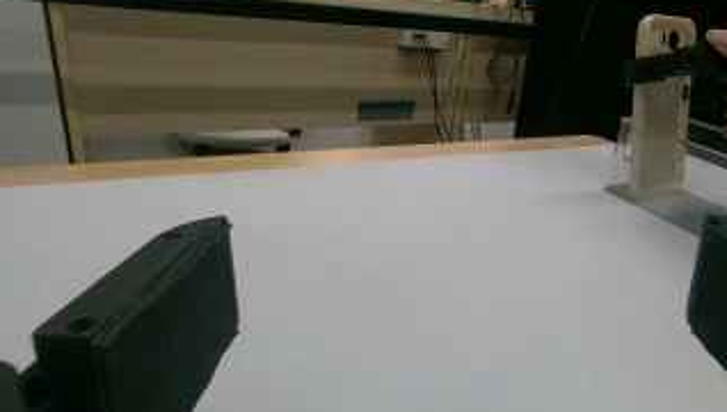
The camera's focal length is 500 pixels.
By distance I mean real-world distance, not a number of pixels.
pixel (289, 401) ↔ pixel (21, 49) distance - 1314 mm
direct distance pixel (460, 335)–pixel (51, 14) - 1335 mm
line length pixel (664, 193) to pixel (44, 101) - 1349 mm
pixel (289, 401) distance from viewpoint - 209 mm
